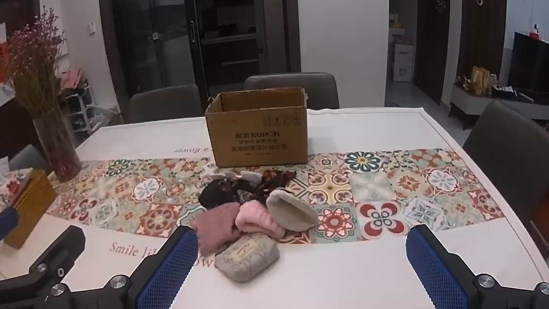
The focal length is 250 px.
[request] Which would be easier to squeeze onto a nearly full shelf, the cardboard box at pixel column 256, row 128 or the grey patterned pouch?
A: the grey patterned pouch
B: the cardboard box
[reply] A
[request] For the sentence 'the grey patterned pouch is ___ than the cardboard box at pixel column 256, row 128', which word would give a wrong statement, bigger or smaller?
A: smaller
B: bigger
[reply] B
